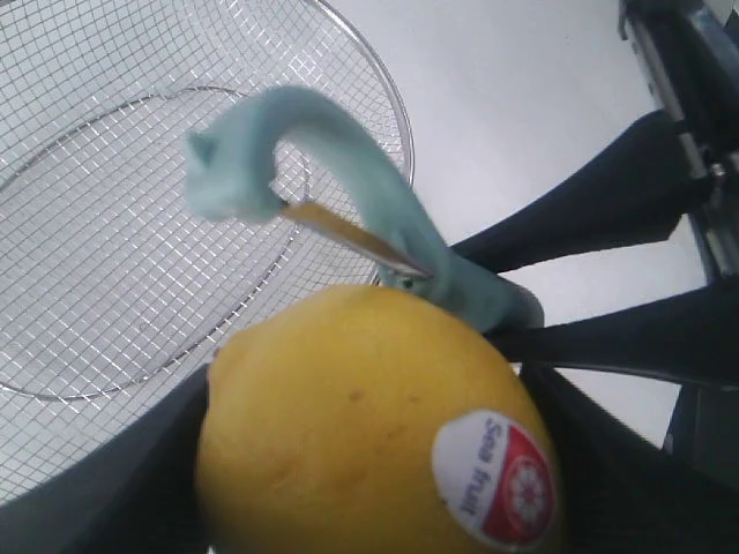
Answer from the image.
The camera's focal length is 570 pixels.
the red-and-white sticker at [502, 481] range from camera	7.8 centimetres
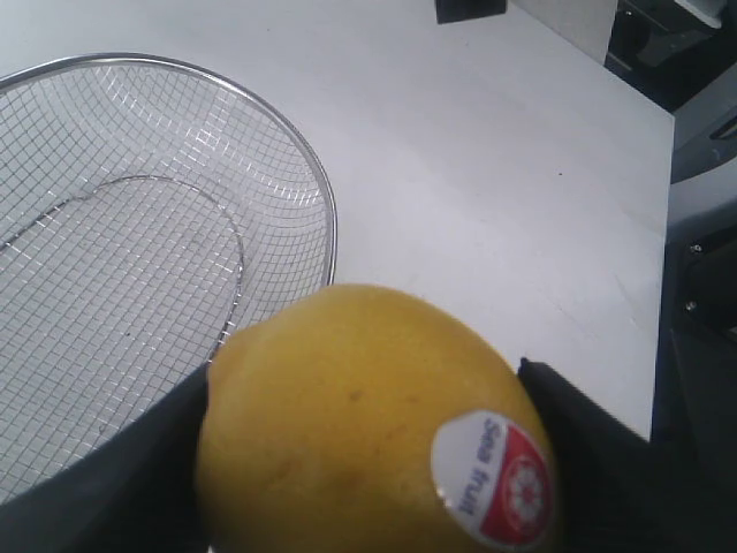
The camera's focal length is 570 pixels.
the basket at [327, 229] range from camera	33.0 centimetres
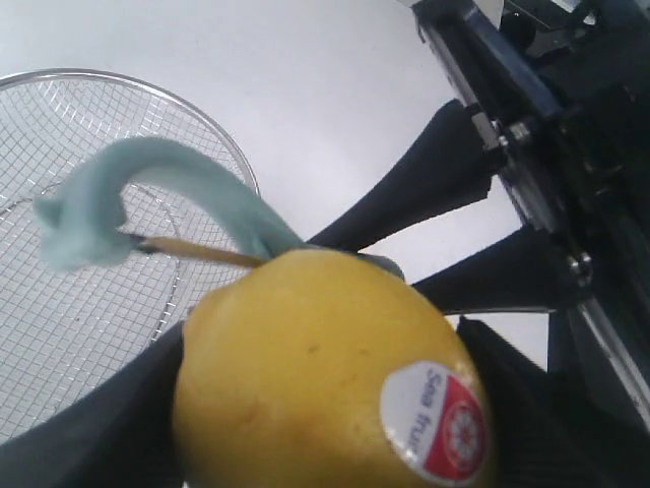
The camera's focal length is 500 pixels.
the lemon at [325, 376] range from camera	7.7 centimetres
